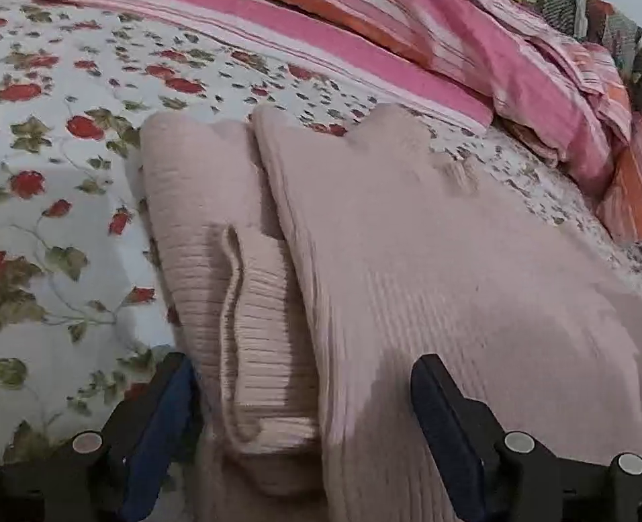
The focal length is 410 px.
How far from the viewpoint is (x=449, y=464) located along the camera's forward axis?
3.28 inches

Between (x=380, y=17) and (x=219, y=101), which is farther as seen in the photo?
(x=380, y=17)

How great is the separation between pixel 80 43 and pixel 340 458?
0.887 ft

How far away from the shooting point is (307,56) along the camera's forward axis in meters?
0.345

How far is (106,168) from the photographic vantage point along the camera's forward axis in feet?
0.503

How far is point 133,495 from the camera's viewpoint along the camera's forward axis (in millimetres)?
64

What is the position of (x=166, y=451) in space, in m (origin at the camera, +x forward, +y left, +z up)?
(0.083, 0.035, -0.044)

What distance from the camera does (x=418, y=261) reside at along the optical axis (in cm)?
17.2

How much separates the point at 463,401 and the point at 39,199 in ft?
0.502

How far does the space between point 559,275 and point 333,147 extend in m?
0.183

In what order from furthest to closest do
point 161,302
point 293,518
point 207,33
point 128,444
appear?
point 207,33 > point 161,302 > point 293,518 > point 128,444

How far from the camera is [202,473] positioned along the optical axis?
0.098 m

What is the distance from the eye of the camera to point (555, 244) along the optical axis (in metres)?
0.307

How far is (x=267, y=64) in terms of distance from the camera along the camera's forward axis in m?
0.316

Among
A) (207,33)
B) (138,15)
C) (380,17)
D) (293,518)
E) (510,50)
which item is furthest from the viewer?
(510,50)

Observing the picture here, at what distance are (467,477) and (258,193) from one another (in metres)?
0.120

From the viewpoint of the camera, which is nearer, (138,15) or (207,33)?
(138,15)

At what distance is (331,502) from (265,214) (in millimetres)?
99

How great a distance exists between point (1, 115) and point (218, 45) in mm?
206

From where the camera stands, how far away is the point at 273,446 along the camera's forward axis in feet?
0.310

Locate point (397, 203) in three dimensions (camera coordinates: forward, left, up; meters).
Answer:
(0.202, -0.038, 0.028)

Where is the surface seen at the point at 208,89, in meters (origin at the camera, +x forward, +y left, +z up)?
(0.240, 0.071, 0.109)
